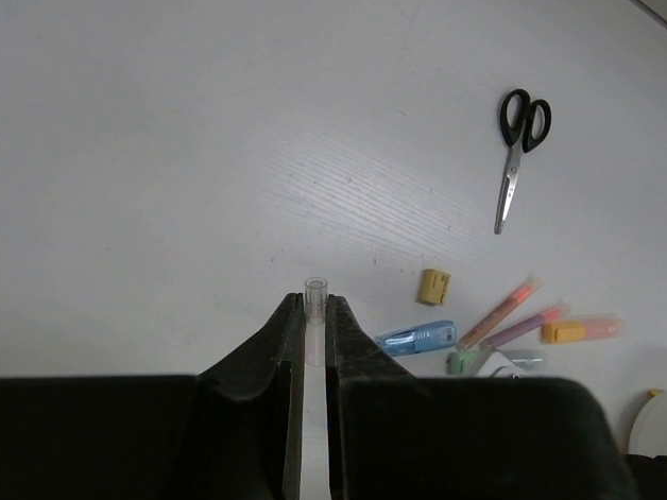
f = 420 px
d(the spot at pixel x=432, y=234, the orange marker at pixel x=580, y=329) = 21 centimeters.
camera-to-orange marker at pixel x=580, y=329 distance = 46 centimeters.
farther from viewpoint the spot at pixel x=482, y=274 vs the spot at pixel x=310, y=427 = The spot at pixel x=482, y=274.
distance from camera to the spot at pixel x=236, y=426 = 5 centimeters.
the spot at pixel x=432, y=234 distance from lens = 42 centimeters.
